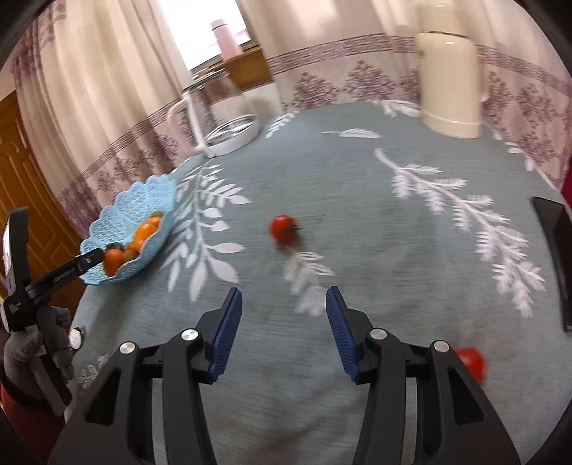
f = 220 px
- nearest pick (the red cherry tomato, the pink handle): red cherry tomato
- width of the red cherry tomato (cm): 2.7
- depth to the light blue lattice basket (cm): 32.9
